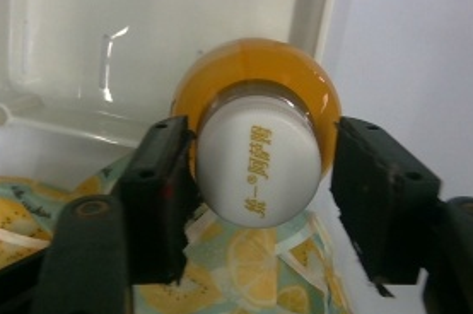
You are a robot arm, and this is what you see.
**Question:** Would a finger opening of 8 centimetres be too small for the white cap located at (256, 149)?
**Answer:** nope

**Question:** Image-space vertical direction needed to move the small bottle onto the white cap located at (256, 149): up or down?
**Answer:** down

